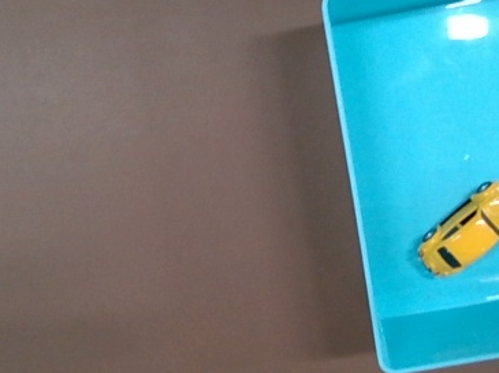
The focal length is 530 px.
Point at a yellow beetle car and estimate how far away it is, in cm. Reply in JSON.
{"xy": [472, 230], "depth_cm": 49.8}
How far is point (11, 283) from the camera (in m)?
0.563
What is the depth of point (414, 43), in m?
0.503
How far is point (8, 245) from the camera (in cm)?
55.5
